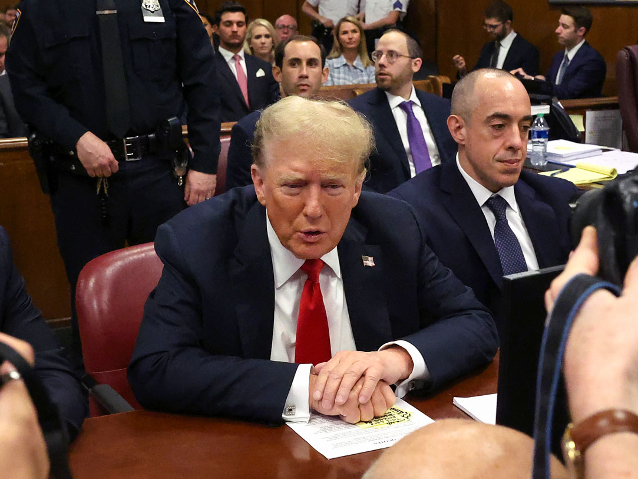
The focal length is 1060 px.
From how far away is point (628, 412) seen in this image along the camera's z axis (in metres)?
0.81

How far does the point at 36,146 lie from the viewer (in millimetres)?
4189

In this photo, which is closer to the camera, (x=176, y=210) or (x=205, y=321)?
(x=205, y=321)

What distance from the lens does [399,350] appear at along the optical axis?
2101 millimetres

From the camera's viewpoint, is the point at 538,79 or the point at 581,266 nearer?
the point at 581,266

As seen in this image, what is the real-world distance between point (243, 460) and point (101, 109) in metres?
2.57

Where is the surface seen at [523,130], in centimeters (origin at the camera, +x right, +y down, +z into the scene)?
(65, -35, 339)

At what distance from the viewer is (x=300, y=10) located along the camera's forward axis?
11124mm

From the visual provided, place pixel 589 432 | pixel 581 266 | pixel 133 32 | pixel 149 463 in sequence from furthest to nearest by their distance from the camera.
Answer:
pixel 133 32
pixel 149 463
pixel 581 266
pixel 589 432

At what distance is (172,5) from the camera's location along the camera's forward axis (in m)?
4.23

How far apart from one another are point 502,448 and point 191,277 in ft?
4.53

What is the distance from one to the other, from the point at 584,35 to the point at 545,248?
15.9 ft

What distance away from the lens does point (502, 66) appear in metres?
8.17

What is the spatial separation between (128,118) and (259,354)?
2048 mm

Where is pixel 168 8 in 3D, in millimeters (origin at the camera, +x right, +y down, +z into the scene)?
(-592, -906, 4218)

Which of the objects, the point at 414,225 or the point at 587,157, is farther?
the point at 587,157

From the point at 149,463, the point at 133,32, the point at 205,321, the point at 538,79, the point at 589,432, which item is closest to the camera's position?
the point at 589,432

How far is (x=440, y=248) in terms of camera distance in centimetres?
318

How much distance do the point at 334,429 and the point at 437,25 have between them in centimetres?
784

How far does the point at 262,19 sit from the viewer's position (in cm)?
955

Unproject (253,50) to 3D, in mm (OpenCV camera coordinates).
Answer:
(-511, -1482, 8403)

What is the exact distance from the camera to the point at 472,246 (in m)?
3.18

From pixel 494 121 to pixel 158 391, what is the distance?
1.64m
